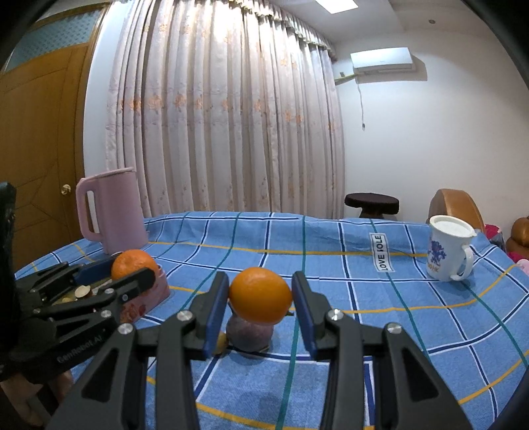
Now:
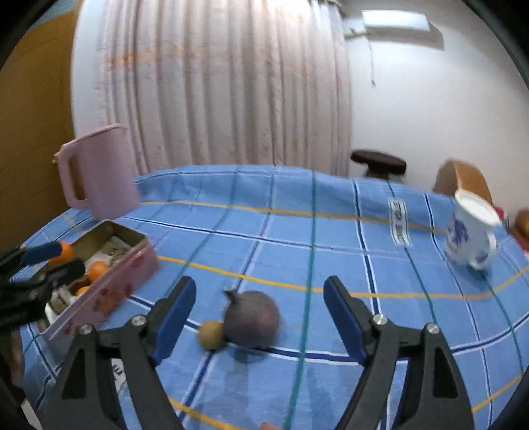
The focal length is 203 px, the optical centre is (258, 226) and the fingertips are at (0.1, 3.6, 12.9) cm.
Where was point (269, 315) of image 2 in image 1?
[264, 328]
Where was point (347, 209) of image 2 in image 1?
[333, 246]
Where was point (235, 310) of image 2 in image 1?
[237, 320]
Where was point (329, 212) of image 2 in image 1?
[318, 250]
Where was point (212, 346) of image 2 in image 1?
[217, 351]
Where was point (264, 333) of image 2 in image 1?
[261, 338]
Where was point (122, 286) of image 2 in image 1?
[137, 306]
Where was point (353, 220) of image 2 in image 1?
[339, 254]
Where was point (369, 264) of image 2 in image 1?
[352, 289]
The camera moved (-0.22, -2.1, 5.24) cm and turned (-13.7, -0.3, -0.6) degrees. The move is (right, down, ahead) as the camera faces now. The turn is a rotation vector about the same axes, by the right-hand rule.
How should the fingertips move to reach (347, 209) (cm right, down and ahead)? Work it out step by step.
Match in image 1: (333, 246)
Lens distortion: too large to triangulate
Depth by eye ≈ 32.0 cm
Right of the camera ≈ 15.2 cm
Down from the camera ≈ -2.8 cm
From the fingertips = (right, down, depth) − fingertips = (15.2, -2.8, 32.0) − (0.1, 3.6, 12.9) = (15.1, -6.4, 19.1) cm
Between the fingers? no
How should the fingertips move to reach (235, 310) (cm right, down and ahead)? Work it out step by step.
Match in image 1: (237, 320)
Lens distortion: small
With the camera's turn undone = (237, 320) rotated by (13.7, 0.3, 0.6) degrees = (239, 266)
Parallax in y = 266 − 310 = -44 px
Pixels from centre = 266 − 226 = 40 px
Depth = (focal length × move down − pixels from centre × move ahead) / parallax = (203 × (-2.1) − 40 × 5.24) / (-44) = (-426.3 − 209.6) / (-44) = -635.9 / (-44) = 14.5 cm
Right of the camera ≈ -1.7 cm
Down from the camera ≈ 6.4 cm
From the fingertips = (right, down, depth) − fingertips = (-1.7, 6.4, 14.5) − (0.1, 3.6, 12.9) = (-1.8, 2.8, 1.6) cm
Between the fingers? no
